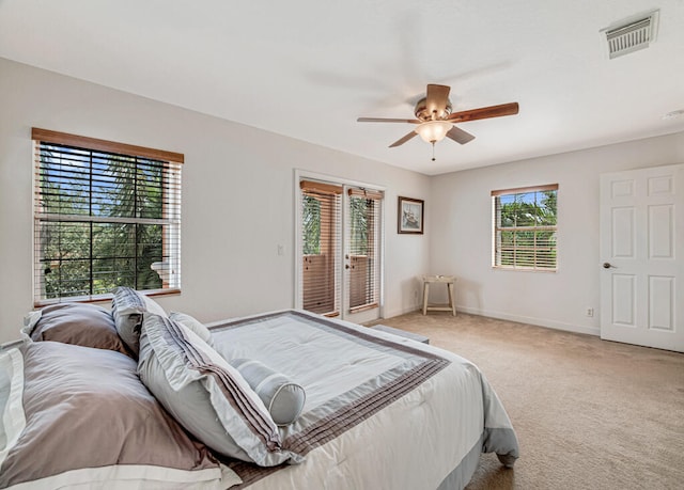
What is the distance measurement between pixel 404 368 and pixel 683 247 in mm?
3980

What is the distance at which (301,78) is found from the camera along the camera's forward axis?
237cm

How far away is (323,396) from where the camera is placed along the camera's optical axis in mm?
1273

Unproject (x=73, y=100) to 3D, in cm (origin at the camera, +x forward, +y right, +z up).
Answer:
(235, -202, 109)

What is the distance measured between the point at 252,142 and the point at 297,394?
2891 millimetres

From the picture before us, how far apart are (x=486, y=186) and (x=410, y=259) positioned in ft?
5.62

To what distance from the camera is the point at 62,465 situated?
631mm

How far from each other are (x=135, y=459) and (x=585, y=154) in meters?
5.34

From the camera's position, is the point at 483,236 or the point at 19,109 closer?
the point at 19,109

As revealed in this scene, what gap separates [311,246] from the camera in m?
3.97

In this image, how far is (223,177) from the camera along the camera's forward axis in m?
3.12

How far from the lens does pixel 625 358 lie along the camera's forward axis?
3.32 metres

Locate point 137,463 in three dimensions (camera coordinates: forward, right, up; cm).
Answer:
(72, -47, -50)

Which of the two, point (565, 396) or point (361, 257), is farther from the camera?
point (361, 257)

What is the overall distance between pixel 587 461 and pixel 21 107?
4.28 meters

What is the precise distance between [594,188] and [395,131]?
282cm

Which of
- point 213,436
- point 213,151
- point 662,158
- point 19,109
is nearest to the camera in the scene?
point 213,436

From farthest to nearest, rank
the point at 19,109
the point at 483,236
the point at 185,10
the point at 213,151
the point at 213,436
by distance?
the point at 483,236 > the point at 213,151 > the point at 19,109 > the point at 185,10 > the point at 213,436

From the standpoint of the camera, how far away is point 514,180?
4.78 meters

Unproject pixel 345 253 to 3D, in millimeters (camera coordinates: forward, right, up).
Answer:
(4340, 52, -119)

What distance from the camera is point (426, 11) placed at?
1.67m

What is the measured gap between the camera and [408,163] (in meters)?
4.94

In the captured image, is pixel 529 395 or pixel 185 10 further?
pixel 529 395
